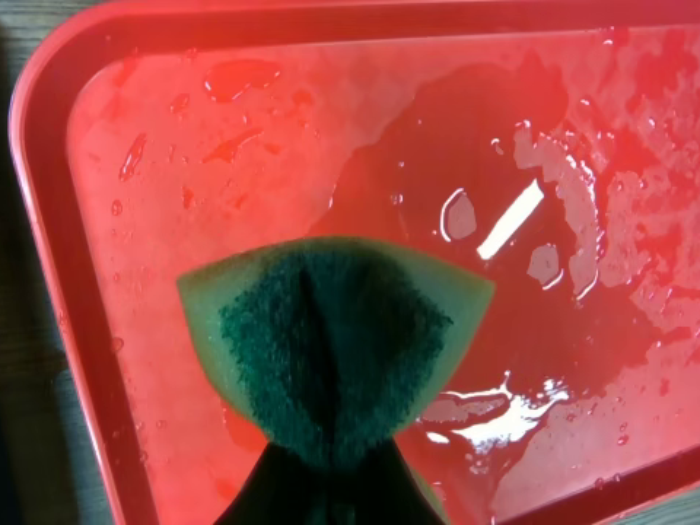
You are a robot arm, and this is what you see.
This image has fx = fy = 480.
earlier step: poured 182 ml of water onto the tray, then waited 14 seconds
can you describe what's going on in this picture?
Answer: a dark gripper is pinching a green sponge with a yellowish edge over a red tray. the tray has puddles and droplets of water on it, with bright light reflecting off the wet parts. a bit of wooden surface shows around the tray.
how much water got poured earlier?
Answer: 182 ml of water was poured onto the tray.
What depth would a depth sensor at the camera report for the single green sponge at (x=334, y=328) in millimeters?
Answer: Approx. 77 millimeters
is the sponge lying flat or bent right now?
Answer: it's bent, pinched into a fold by the gripper.
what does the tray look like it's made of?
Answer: it looks like plastic.
